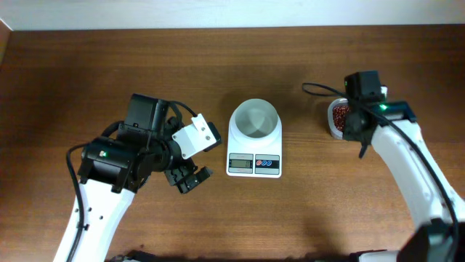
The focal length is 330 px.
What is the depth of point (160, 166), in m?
0.558
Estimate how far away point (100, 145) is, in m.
0.453
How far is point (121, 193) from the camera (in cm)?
43.4
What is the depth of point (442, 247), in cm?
40.4
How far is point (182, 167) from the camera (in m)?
0.603
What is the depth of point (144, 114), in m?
0.499
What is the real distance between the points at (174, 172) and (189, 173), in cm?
3.4
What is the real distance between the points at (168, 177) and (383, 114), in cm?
39.0
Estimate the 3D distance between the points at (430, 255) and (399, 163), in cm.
13.8
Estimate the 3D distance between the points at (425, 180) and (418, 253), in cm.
10.0
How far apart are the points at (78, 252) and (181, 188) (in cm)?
24.1
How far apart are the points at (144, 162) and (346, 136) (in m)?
0.471
